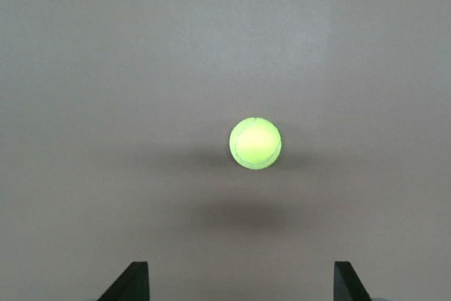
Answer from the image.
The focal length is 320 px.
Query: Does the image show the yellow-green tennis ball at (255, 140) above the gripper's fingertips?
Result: Yes
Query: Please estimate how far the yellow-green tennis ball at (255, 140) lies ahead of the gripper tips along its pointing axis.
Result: 222 mm
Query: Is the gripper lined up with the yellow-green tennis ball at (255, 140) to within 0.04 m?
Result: No
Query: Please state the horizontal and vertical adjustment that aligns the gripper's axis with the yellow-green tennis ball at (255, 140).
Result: Right: 1 mm and up: 52 mm
